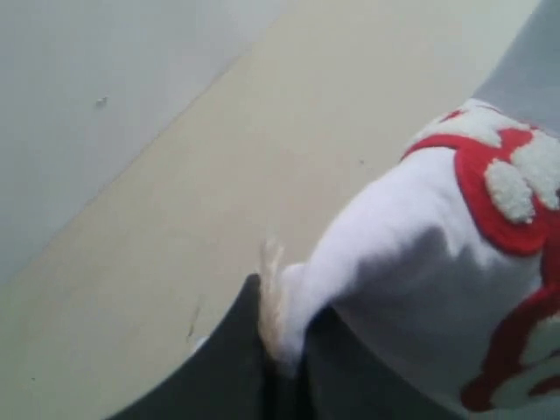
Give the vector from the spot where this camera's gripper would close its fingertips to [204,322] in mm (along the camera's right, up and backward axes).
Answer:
(-95, -135, -427)

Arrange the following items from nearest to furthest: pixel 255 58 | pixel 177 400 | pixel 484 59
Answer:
pixel 177 400 < pixel 484 59 < pixel 255 58

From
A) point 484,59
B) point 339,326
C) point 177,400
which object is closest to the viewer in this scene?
point 177,400

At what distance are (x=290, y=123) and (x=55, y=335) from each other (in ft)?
1.535

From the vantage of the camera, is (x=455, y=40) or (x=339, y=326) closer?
(x=339, y=326)

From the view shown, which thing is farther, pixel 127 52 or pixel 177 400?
pixel 127 52

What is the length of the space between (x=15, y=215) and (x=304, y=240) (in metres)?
0.463

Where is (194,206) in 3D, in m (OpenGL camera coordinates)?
(-0.130, -0.024, -0.668)

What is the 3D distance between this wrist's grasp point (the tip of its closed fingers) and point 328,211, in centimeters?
45.4

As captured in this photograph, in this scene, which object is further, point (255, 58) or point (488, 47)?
point (255, 58)

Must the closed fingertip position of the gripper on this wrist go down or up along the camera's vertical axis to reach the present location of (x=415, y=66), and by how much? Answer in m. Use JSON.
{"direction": "up", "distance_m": 0.217}

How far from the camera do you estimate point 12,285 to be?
2.366ft

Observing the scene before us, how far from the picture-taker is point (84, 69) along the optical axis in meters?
0.650

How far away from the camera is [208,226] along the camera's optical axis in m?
0.635

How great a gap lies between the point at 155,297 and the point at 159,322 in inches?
1.53

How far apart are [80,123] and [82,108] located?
26mm

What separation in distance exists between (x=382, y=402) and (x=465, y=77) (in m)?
0.618

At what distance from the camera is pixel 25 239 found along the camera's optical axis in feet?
2.336

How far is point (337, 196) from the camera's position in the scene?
0.577 meters

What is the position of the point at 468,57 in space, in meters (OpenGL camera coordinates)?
(0.270, 0.189, -0.617)

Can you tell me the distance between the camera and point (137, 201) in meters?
0.724

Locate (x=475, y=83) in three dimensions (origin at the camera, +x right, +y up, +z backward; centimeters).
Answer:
(26.6, 14.5, -58.7)

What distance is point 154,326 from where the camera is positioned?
571 mm

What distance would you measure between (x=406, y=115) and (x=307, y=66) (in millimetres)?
225

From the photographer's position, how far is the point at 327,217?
56.3cm

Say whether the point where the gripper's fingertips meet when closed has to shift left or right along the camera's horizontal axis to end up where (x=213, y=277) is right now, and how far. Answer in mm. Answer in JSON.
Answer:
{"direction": "left", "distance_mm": 90}

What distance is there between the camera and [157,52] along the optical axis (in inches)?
28.39
